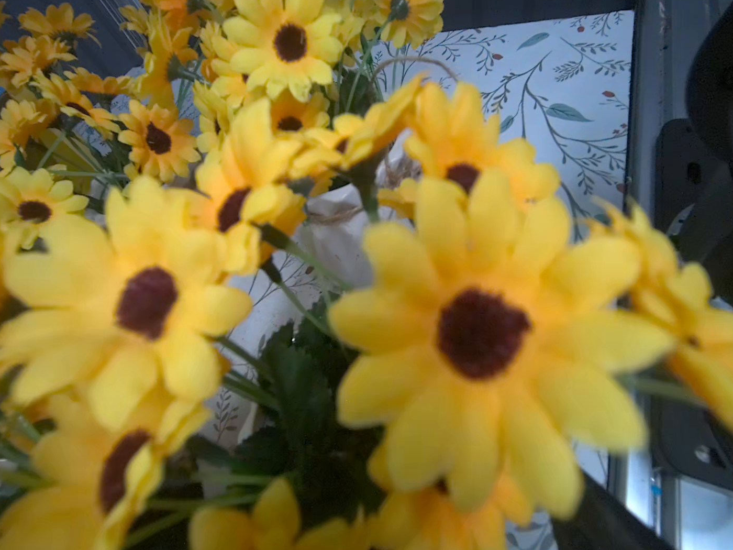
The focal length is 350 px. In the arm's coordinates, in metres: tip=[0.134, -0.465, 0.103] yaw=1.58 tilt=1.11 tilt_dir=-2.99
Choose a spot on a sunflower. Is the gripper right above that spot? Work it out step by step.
Sunflower: pixel (282, 30)
Spot straight below the gripper: (421, 501)
Offset right in the image ~ -0.019 m
Offset up in the image ~ 0.130 m
Image right, in the arm's axes = (cos(yaw), sin(yaw)) = (cos(1.58), sin(1.58)) = (-0.009, 1.000)
Image up, in the arm's axes = (-sin(yaw), cos(yaw)) = (-1.000, -0.009)
Move = offset right * image right + offset up * image up = -0.019 * (-0.009, 1.000) + 0.130 * (-1.000, -0.009) = (-0.130, -0.020) m
Goal = tip + move = (0.134, -0.465) + (-0.130, -0.020) = (0.004, -0.485) m
Length of the move = sqrt((-0.130)**2 + (-0.020)**2) = 0.132 m
Lined up (within 0.02 m)? 0.132 >= 0.02, so no
